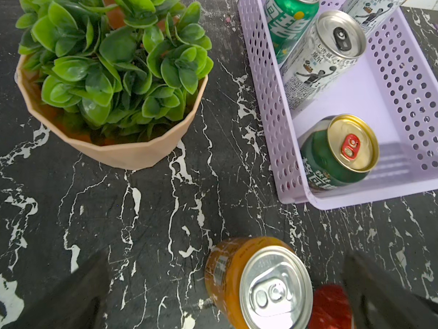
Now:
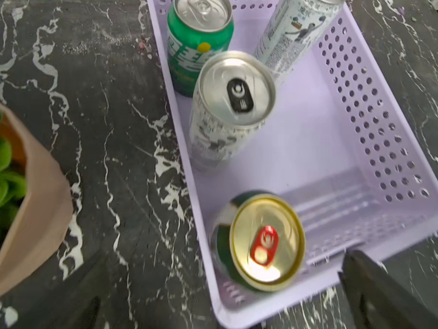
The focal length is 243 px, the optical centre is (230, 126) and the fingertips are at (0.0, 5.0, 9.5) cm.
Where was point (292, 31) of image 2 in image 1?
[362, 15]
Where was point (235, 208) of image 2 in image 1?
[328, 120]
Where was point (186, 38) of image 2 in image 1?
[286, 6]
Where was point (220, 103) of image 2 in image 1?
[329, 41]
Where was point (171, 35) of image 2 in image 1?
[273, 5]
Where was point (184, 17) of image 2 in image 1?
out of view
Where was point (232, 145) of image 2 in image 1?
[327, 78]
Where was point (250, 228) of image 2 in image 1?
[341, 133]
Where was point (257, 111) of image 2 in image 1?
[353, 51]
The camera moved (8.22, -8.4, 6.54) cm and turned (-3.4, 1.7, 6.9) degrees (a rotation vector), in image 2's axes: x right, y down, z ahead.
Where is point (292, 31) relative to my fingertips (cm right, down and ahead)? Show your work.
In image 1: (362, 15)
Lens distortion: small
Without the rotation = (362, 15) rotated by (3.4, -1.7, -6.9) degrees = (341, -16)
Parallax in x = 341 − 292 = 49 px
Pixels from centre = 341 − 230 = 111 px
Depth = (focal length × move right − pixels from centre × move ahead) / parallax = (243 × 8.22 − 111 × 6.54) / 49 = (1997.46 − 725.94) / 49 = 1271.52 / 49 = 25.9 cm
Right of the camera ≈ 6.6 cm
Down from the camera ≈ -9.5 cm
From the fingertips = (right, down, depth) − fingertips = (6.6, -9.5, 25.9) − (0.0, 5.0, 9.5) = (6.6, -14.5, 16.4) cm
Is that point where the fingertips would close? no
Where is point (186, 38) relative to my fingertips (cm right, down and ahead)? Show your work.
In image 1: (286, 6)
Lens distortion: small
Without the rotation = (286, 6) rotated by (3.4, -1.7, -6.9) degrees = (264, -17)
Parallax in x = 264 − 186 = 78 px
Pixels from centre = 264 − 230 = 34 px
Depth = (focal length × move right − pixels from centre × move ahead) / parallax = (243 × 8.22 − 34 × 6.54) / 78 = (1997.46 − 222.36) / 78 = 1775.1 / 78 = 22.8 cm
Right of the camera ≈ -4.1 cm
Down from the camera ≈ -7.7 cm
From the fingertips = (right, down, depth) − fingertips = (-4.1, -7.7, 22.8) − (0.0, 5.0, 9.5) = (-4.1, -12.7, 13.3) cm
Is that point where the fingertips would close? no
